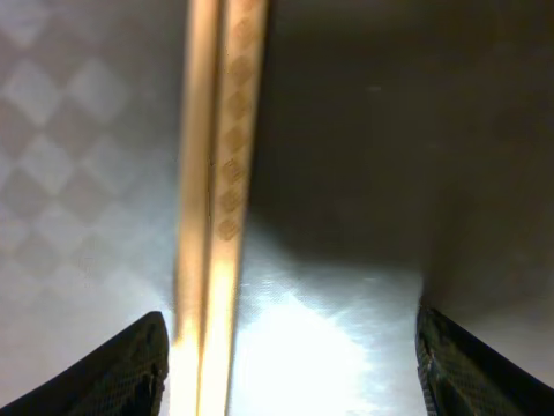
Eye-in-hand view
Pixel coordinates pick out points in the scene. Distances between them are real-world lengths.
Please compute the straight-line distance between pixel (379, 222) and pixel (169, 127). The distance is about 56 mm.
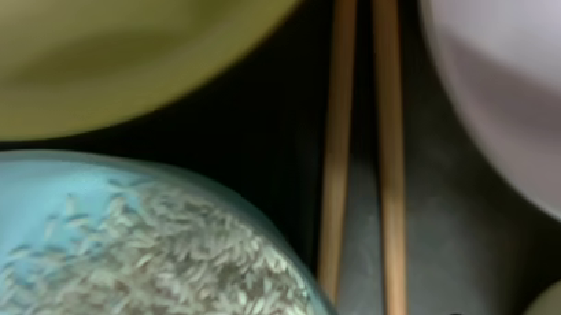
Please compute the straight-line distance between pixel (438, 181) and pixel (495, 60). The distance is about 38 mm.
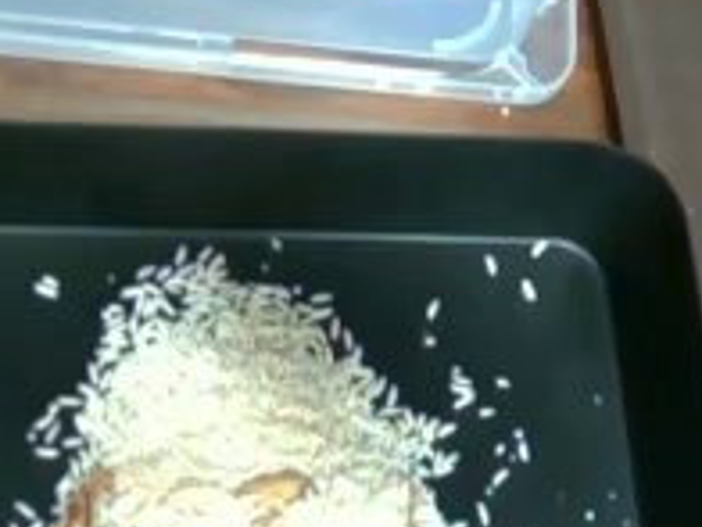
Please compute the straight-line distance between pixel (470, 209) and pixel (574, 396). The distance is about 63 mm.
